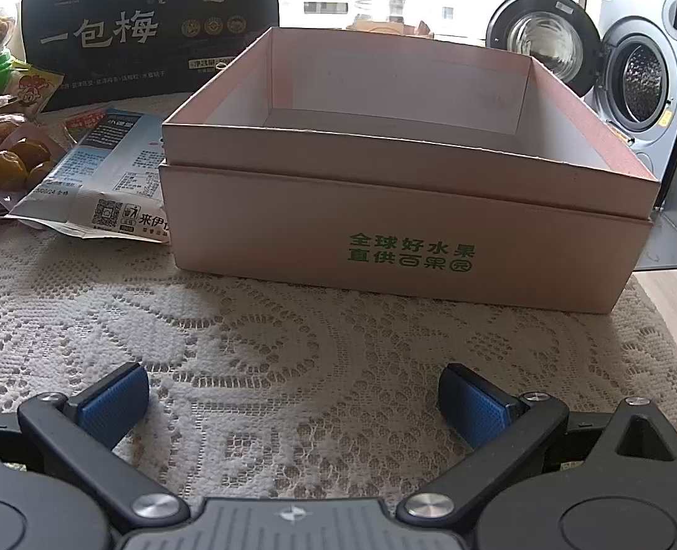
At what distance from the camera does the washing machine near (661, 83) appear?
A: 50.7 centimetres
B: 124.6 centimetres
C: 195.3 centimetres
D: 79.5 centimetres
B

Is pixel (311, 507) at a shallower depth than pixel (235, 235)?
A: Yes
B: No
A

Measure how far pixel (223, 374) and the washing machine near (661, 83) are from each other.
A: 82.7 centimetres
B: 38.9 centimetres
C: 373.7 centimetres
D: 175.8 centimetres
D

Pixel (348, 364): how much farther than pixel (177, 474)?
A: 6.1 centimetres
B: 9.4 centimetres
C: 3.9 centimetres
C

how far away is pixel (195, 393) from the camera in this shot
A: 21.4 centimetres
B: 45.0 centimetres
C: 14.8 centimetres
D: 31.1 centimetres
C

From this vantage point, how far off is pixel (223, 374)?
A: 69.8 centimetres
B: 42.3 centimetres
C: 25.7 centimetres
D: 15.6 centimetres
D

